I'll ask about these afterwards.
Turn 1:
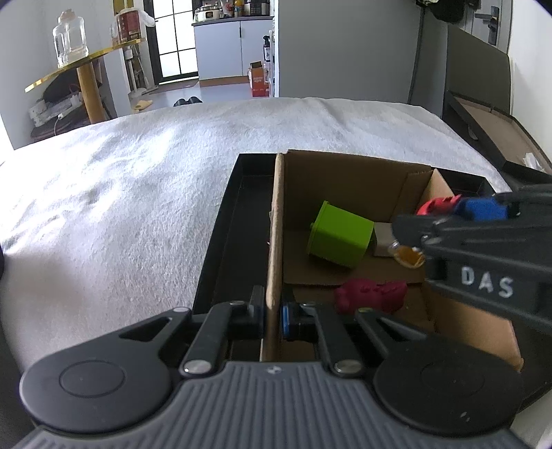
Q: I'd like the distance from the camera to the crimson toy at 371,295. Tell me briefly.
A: The crimson toy at 371,295 sits about 166 mm away.
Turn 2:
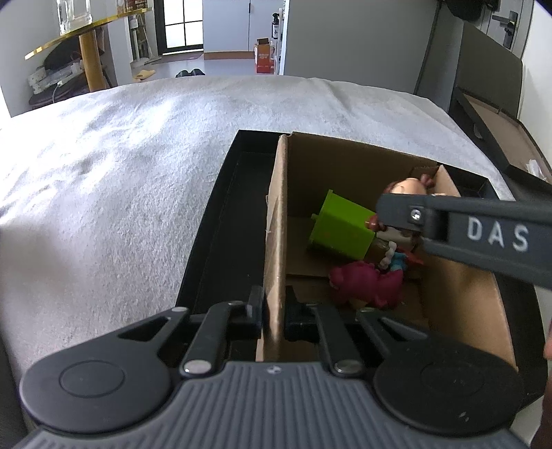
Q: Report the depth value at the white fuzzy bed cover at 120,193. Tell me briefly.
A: About 260 mm from the camera.
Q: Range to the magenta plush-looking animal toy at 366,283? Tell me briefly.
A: Estimated at 169 mm.
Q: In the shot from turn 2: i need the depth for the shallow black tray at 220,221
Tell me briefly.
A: It's about 233 mm away.
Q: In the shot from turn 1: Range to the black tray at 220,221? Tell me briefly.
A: It's roughly 242 mm from the lens.
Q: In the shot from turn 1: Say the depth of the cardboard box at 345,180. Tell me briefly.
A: Maybe 206 mm.
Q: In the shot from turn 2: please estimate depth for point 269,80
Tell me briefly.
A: Close to 529 mm.
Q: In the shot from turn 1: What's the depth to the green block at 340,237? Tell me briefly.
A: 188 mm from the camera.
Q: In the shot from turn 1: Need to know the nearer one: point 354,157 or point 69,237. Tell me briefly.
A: It looks like point 354,157 is nearer.
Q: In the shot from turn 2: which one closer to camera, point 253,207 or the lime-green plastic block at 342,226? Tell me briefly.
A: It's the lime-green plastic block at 342,226.
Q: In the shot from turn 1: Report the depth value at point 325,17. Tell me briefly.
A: Depth: 1004 mm.
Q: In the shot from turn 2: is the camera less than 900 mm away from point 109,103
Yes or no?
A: yes
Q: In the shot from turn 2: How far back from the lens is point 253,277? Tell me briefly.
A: Its depth is about 202 mm.
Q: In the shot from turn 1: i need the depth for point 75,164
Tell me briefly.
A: Depth: 420 mm.
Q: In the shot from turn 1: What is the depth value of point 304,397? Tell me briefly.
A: 48 mm, roughly.
